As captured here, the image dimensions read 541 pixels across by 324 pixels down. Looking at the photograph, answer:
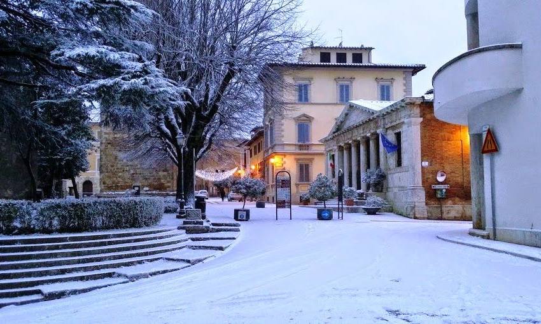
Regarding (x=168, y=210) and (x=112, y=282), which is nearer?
(x=112, y=282)

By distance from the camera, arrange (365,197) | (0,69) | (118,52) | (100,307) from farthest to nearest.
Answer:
(365,197)
(0,69)
(118,52)
(100,307)

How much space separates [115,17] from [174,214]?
11.1m

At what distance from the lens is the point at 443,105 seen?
38.1 ft

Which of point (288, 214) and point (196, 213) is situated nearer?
point (196, 213)

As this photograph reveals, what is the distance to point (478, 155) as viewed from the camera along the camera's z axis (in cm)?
1258

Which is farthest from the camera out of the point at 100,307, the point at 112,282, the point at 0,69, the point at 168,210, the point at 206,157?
the point at 206,157

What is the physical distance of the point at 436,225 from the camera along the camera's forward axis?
16859mm

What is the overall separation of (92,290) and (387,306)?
4.64 m

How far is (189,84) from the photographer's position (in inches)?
683

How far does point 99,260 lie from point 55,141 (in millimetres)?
7574

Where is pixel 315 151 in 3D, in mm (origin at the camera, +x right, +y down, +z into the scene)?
(3947, -924, 39188)

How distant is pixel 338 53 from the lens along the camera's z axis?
4091cm

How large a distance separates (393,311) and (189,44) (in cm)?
1267

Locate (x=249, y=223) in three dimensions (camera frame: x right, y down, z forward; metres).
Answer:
(-0.81, 2.34, 16.94)

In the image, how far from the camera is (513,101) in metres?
10.0

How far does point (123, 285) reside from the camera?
7379mm

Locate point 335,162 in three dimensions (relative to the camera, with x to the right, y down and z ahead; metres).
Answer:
(4.88, 0.02, 33.31)

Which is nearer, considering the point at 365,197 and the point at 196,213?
the point at 196,213

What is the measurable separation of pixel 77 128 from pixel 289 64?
30.4 feet

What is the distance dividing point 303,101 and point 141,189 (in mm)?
15860

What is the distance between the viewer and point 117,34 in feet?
35.8

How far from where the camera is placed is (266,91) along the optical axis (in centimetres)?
1734
